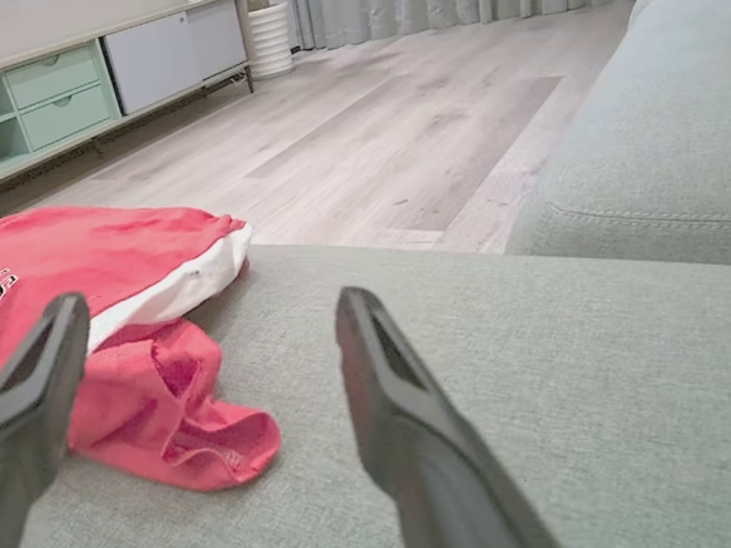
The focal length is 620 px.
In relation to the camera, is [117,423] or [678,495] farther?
[117,423]

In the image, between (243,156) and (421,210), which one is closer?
(421,210)

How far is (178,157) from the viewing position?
2259 mm

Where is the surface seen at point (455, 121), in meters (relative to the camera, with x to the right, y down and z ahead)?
(0.268, -0.474, 2.037)

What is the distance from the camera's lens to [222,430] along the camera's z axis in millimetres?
267

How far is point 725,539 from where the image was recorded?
0.224m

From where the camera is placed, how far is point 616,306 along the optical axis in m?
0.359

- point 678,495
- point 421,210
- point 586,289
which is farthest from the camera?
point 421,210

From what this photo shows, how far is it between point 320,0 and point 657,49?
10.893 ft

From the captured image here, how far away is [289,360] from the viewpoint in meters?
0.338

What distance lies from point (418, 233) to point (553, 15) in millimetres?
2478

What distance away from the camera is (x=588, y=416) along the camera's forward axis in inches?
10.99

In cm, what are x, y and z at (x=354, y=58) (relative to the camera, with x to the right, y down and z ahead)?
(-6.3, -117.6, 344.2)

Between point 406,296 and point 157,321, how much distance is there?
152mm

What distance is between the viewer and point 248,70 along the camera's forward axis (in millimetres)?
3106

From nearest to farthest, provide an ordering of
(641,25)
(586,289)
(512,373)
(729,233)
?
(512,373) < (586,289) < (729,233) < (641,25)

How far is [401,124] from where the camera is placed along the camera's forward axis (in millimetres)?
2125

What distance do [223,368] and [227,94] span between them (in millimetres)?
3129

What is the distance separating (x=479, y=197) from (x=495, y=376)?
1209 mm

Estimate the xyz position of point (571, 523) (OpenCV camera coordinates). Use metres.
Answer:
(0.067, 0.085, 0.233)

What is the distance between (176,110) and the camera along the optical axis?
10.187 ft

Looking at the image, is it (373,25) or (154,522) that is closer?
(154,522)

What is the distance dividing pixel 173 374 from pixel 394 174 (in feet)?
4.793
